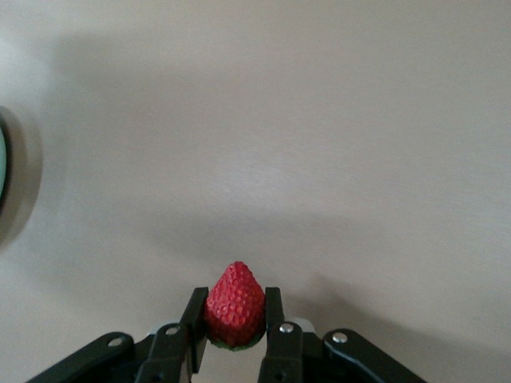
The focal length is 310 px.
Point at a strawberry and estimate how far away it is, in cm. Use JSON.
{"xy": [235, 306], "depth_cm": 13.5}
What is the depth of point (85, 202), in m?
0.285
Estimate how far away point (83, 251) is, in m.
0.278
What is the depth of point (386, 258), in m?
0.177
